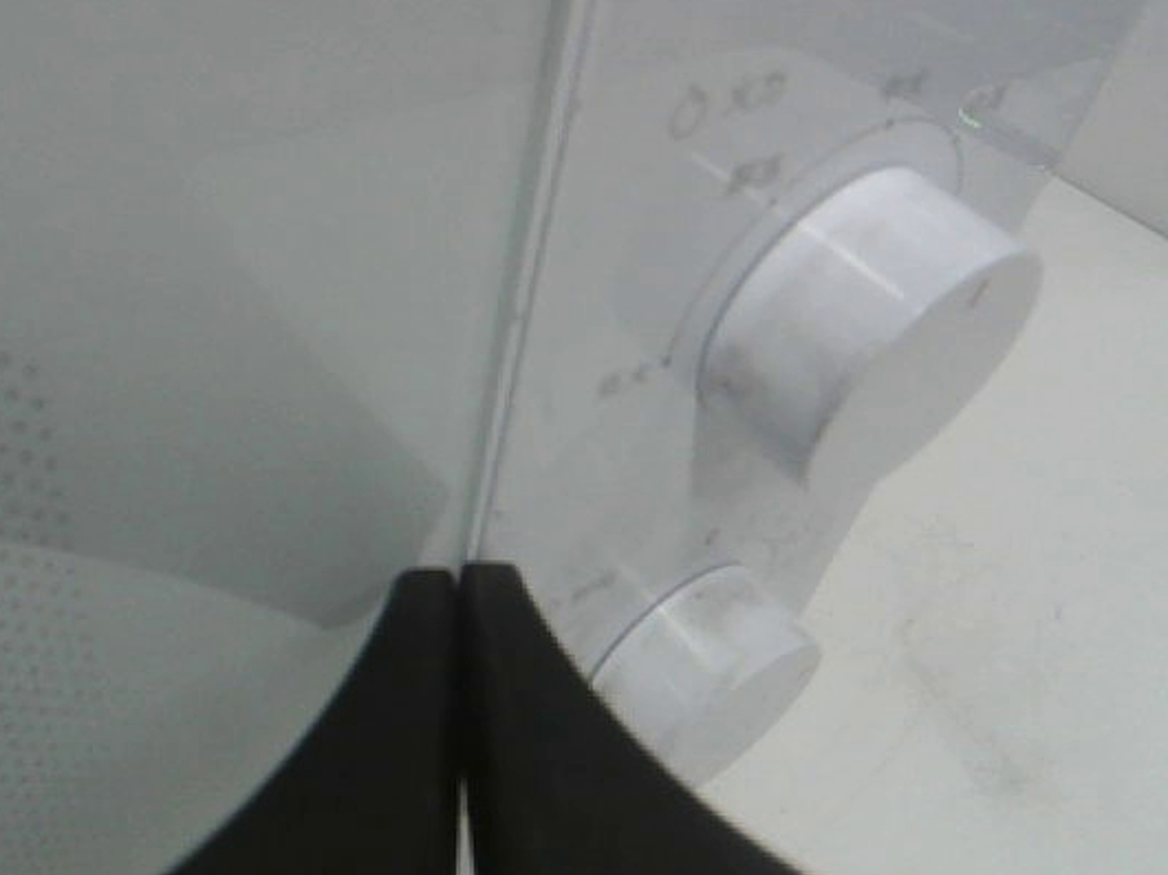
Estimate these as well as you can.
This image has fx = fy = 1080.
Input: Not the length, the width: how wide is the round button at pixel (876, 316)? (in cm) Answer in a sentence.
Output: The round button at pixel (876, 316) is approximately 3.5 cm in width.
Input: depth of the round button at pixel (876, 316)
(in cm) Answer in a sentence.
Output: Seen from the camera, the round button at pixel (876, 316) lies at a depth of 11.6 cm.
